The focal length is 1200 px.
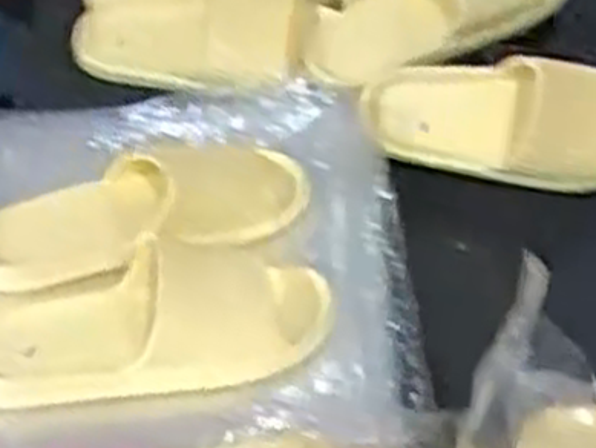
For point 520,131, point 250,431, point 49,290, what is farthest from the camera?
point 520,131

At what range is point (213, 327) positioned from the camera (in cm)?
84.8

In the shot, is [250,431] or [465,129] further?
[465,129]

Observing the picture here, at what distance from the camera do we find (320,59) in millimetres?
1183

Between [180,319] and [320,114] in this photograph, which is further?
[320,114]

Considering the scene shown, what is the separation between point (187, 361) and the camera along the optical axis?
835mm

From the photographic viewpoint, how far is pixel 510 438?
63.9 cm

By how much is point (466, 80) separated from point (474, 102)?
2.0cm

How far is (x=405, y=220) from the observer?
3.363 ft

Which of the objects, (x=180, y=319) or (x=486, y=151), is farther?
(x=486, y=151)

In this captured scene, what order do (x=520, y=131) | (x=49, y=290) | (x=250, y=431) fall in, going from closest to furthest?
(x=250, y=431)
(x=49, y=290)
(x=520, y=131)

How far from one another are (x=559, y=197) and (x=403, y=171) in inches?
5.55

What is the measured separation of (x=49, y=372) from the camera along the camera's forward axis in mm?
851

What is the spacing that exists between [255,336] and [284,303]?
0.038m

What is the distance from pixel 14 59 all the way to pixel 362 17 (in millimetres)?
917

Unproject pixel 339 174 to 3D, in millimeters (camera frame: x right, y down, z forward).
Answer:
(34, -41, 985)

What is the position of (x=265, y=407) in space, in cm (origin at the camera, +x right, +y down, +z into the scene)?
(-2.2, 12.6, 82.7)

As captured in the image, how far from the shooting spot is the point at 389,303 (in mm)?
925

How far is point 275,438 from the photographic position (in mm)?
792

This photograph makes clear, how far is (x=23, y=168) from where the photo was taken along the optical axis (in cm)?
103.6

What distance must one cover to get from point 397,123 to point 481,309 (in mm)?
178

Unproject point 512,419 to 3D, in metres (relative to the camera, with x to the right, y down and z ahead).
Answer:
(0.115, 0.105, 0.634)

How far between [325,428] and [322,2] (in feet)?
1.728
